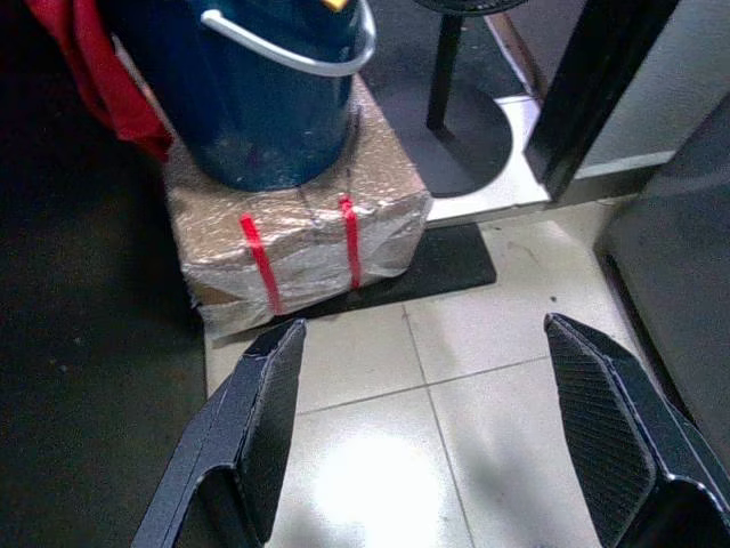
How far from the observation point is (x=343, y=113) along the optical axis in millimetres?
580

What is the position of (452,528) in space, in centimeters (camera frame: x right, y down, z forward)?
(12.1, 37.5, 68.4)

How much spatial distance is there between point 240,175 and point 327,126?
12.8cm

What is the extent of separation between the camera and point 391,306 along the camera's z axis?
2.763ft

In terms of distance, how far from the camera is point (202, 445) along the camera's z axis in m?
0.07

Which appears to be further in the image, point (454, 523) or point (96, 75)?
point (454, 523)

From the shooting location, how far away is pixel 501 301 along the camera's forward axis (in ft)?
2.80

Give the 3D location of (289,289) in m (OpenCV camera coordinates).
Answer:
(-0.119, 0.022, 0.680)

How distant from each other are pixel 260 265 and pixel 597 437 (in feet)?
1.81

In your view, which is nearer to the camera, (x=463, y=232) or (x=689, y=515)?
(x=689, y=515)

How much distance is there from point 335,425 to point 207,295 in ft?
0.98

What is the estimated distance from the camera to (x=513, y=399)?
77.6 centimetres

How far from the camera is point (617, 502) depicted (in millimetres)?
75

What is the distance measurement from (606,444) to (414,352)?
735 mm

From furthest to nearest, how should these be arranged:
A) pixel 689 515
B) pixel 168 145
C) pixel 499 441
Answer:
1. pixel 499 441
2. pixel 168 145
3. pixel 689 515

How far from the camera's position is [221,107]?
1.554ft

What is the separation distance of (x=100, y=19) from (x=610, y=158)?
2.622ft

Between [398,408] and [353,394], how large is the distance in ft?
0.26

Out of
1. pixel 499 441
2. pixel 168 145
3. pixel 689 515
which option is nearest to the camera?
pixel 689 515

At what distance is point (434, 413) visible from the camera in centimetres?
76.1

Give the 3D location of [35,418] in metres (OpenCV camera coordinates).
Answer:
(-0.225, 0.097, 0.310)

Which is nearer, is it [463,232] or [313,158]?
[313,158]

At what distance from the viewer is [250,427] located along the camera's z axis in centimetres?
7.5
